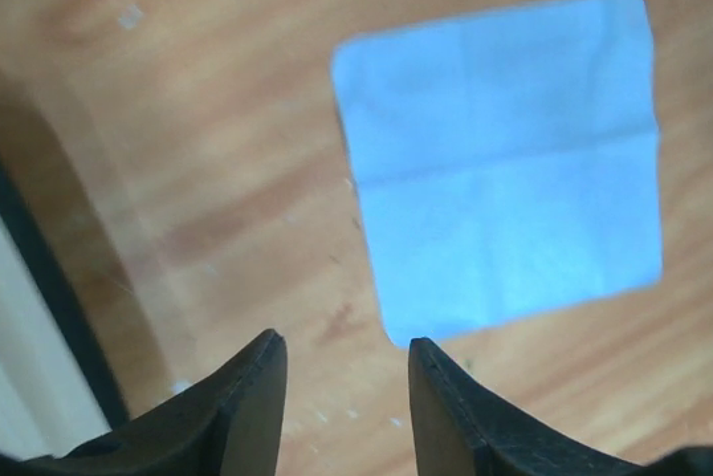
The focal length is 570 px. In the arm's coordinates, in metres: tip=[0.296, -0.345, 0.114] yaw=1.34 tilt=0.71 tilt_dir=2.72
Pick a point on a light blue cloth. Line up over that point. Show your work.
Light blue cloth: at (501, 126)
Going straight down, the gripper lands at: (308, 276)
Error right in the picture ≈ 0.083 m
Error up in the picture ≈ 0.066 m
Picture right, in the arm's axes = (cos(yaw), sin(yaw)) = (cos(1.34), sin(1.34)) = (0.229, 0.973)
Picture up, in the arm's axes = (-sin(yaw), cos(yaw)) = (-0.973, 0.229)
Move = error right · picture right + error up · picture up = 0.083 · (0.229, 0.973) + 0.066 · (-0.973, 0.229) = (-0.045, 0.096) m
Target = tip + move = (0.296, -0.345) + (-0.045, 0.096) = (0.251, -0.249) m
Length of the move = √((-0.045)² + 0.096²) = 0.106 m
Lined up before moving (within 0.02 m)? 0.106 ≥ 0.02, so no
